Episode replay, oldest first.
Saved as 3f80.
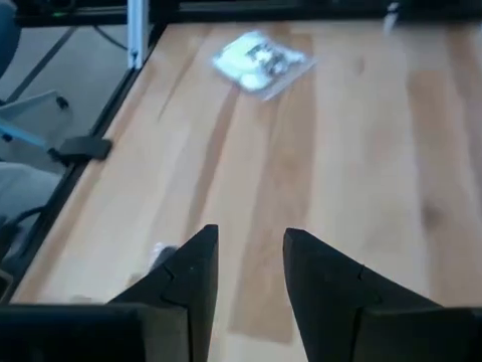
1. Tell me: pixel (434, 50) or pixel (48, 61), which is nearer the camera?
Pixel (434, 50).
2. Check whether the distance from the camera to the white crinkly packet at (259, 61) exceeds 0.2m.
Yep.
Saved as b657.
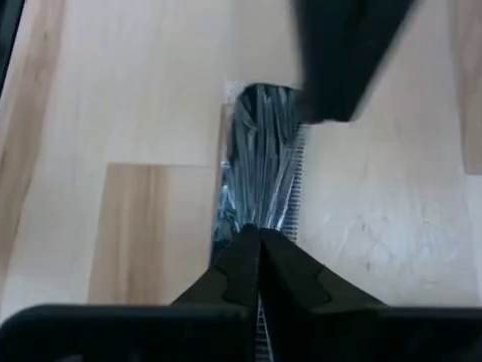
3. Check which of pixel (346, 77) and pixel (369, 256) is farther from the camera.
Pixel (369, 256).
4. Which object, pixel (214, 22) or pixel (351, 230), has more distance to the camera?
Pixel (214, 22).
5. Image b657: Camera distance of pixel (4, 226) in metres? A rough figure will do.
0.12m.
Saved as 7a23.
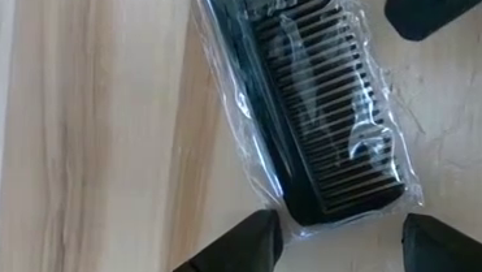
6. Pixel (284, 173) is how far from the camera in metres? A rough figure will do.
0.09m.
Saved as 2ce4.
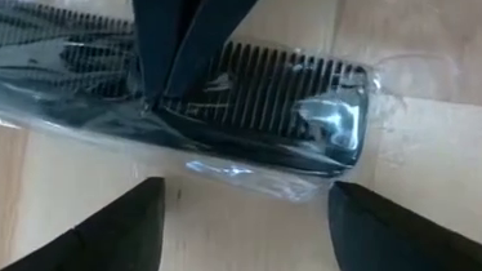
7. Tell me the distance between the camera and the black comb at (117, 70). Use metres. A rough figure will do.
0.10m.
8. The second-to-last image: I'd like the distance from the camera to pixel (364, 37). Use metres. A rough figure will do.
0.08m.
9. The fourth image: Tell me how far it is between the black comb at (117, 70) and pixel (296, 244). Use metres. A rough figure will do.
0.06m.
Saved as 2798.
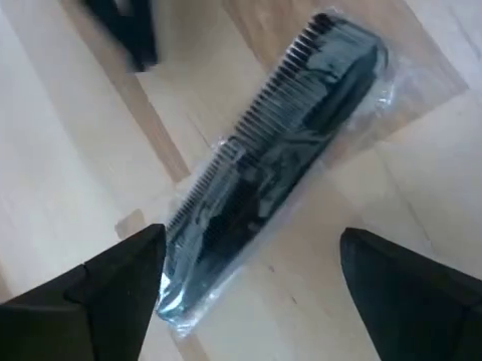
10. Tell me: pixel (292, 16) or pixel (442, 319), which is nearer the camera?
Pixel (442, 319).
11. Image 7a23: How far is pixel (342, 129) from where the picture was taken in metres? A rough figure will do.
0.08m.
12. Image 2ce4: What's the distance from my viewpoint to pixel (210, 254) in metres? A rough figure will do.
0.11m.
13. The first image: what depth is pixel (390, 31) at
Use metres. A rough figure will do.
0.42m.
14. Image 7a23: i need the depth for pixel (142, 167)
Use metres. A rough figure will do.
0.09m.
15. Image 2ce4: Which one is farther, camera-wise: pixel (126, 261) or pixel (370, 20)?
Pixel (370, 20).
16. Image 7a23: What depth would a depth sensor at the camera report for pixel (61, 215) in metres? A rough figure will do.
0.09m.
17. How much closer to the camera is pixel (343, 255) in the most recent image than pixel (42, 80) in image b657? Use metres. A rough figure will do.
0.03m.
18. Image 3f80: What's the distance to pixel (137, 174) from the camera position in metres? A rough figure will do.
0.32m.
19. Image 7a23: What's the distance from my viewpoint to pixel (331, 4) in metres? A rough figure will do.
0.08m.
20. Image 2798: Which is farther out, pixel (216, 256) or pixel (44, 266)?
Pixel (44, 266).
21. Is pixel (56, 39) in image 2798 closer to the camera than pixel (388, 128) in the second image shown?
Nope.
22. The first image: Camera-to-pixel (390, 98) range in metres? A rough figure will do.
0.35m.
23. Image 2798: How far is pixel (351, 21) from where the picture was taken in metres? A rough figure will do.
0.11m.
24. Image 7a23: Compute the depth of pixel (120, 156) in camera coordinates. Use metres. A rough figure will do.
0.09m.
